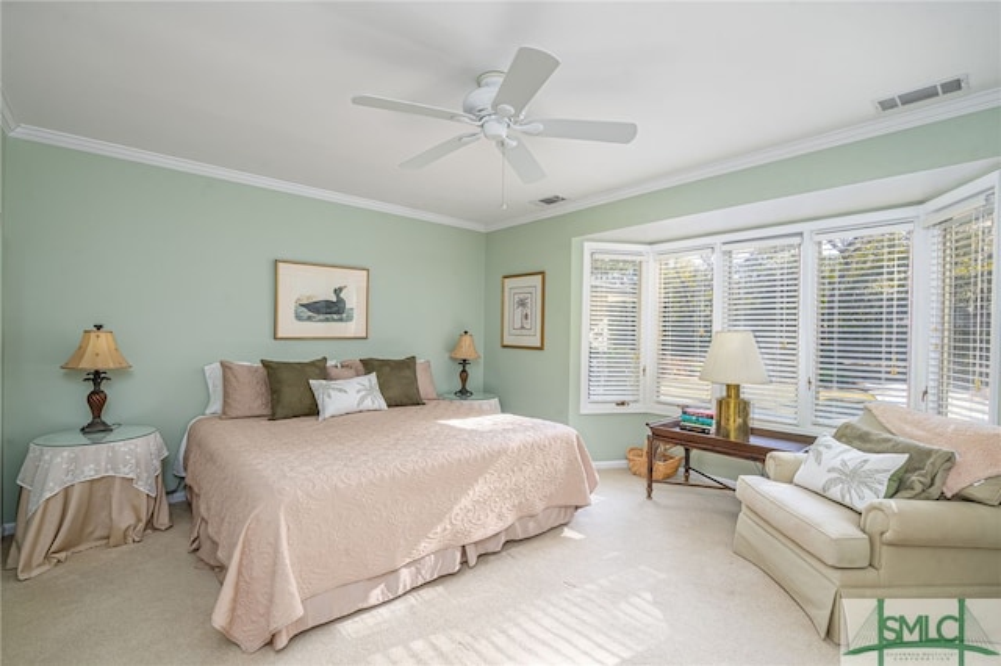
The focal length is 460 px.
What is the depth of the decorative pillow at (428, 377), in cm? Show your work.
Edges: (421, 359), (430, 401)
Actual size: about 41.2 cm
Size in the image = sqrt((430 - 421)^2 + (401 - 359)^2) = 43 px
Distance = focal length * actual size / size in the image = 460 * 41.2 / 43 = 440.7 cm
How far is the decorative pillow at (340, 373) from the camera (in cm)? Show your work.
Edges: (327, 373), (356, 371)
Actual size: about 23.9 cm
Size in the image = sqrt((356 - 327)^2 + (373 - 371)^2) = 29 px
Distance = focal length * actual size / size in the image = 460 * 23.9 / 29 = 379.1 cm
